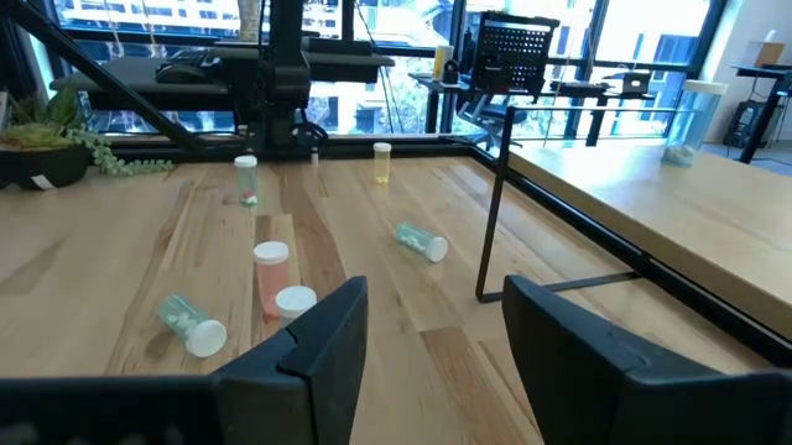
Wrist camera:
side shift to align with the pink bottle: Left: 11.5 centimetres
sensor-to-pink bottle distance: 31.1 centimetres
